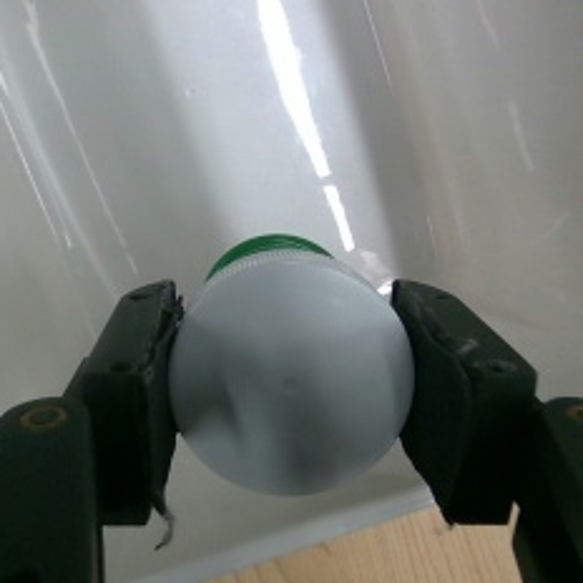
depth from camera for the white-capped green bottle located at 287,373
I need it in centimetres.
approximately 8.6 cm

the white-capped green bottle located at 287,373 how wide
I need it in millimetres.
approximately 40 mm

